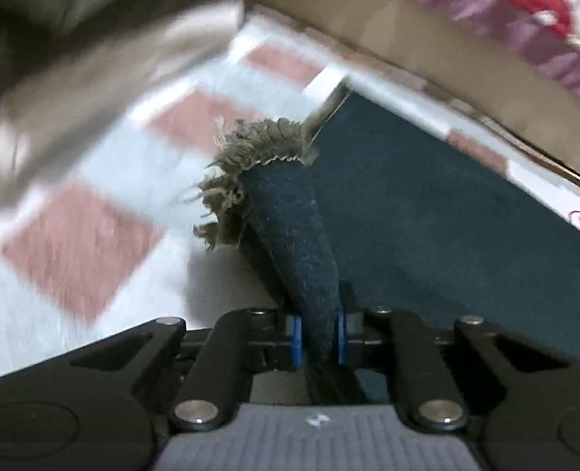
Q: Which one is closer to the lens, pixel x=501, y=366 or pixel x=114, y=54, in this image?
A: Pixel x=501, y=366
Q: Range to pixel x=117, y=274?
A: 21.9cm
Q: I'd like the distance from the camera to pixel x=561, y=92.
A: 36.7cm
Q: What's the depth of pixel x=24, y=176 in this frame?
A: 21.6cm
Q: Taking 9.1cm as the threshold, is pixel x=42, y=144 beyond it from the camera?
A: Yes
Q: What depth does the camera see pixel x=71, y=256 at?
A: 21.6cm
Q: How distant is pixel x=501, y=366 from pixel x=71, y=256?
A: 21.6cm
